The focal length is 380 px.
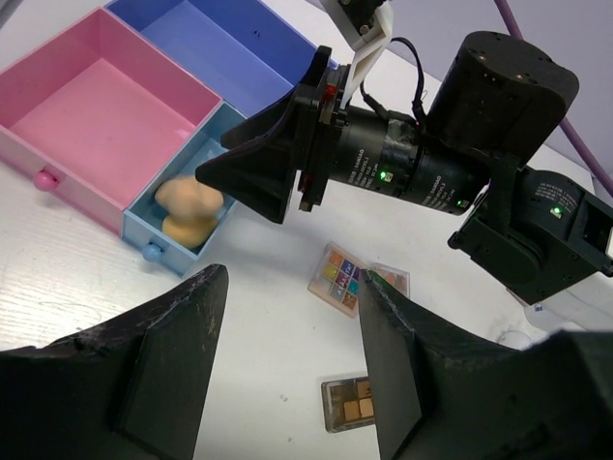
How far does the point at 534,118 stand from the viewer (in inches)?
8.12

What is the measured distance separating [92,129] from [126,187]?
0.073 metres

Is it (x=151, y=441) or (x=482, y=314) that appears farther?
(x=482, y=314)

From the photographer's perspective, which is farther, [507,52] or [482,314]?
[482,314]

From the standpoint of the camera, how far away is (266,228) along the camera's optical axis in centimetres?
46.0

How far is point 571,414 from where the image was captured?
1.35 inches

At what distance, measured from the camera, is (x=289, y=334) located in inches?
16.83

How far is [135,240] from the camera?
364 millimetres

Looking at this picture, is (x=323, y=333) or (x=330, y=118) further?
(x=323, y=333)

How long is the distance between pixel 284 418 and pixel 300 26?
0.569 metres

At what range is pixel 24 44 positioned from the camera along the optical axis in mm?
402

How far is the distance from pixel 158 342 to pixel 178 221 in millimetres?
301

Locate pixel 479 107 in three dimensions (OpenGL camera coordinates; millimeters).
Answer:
(96, 69, -211)

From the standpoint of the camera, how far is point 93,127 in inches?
15.78

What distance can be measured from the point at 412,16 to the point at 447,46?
89 mm

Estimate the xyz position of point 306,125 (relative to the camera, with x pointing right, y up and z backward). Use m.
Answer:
(0.000, 0.063, -0.229)

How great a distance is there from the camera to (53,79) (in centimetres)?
37.9

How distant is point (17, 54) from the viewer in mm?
395

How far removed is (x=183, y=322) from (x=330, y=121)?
16.8 cm

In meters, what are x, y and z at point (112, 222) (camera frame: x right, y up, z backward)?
(-0.182, 0.007, -0.355)

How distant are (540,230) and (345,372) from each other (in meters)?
0.289

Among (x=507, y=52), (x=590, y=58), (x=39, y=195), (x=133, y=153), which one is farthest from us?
(x=590, y=58)

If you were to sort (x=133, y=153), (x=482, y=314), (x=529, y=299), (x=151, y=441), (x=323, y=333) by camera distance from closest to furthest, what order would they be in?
1. (x=151, y=441)
2. (x=529, y=299)
3. (x=133, y=153)
4. (x=323, y=333)
5. (x=482, y=314)
